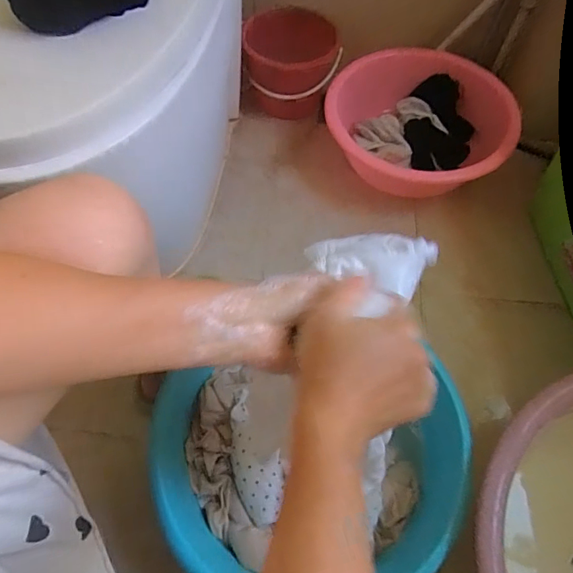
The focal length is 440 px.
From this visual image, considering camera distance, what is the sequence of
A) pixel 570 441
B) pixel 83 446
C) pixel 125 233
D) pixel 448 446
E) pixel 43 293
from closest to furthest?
pixel 43 293, pixel 125 233, pixel 448 446, pixel 83 446, pixel 570 441

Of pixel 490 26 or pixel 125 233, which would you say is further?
pixel 490 26

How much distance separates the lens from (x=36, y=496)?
0.36m

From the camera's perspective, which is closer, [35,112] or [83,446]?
[35,112]

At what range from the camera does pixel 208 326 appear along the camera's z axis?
28.2 centimetres

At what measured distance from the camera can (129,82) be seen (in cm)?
44.9

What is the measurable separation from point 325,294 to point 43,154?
0.32 meters

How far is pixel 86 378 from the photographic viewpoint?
259 mm

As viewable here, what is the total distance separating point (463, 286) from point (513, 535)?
0.41 meters

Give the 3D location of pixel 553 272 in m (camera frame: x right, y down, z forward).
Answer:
(0.503, -0.025, 0.827)

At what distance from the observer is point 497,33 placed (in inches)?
37.82

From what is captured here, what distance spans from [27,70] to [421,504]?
68.5 centimetres

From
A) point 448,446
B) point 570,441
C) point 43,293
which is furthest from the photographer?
point 570,441

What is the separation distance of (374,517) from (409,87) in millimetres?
876

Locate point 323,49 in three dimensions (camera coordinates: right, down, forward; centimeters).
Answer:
(7.7, -48.9, 90.7)

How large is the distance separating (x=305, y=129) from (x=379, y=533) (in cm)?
82.6

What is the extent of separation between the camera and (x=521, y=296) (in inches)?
32.52

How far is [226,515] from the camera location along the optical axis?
22.43 inches

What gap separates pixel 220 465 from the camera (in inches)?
23.81

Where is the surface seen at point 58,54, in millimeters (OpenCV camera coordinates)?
(-236, -240, 455)

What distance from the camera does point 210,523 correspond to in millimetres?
588

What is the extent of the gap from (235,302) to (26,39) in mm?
405
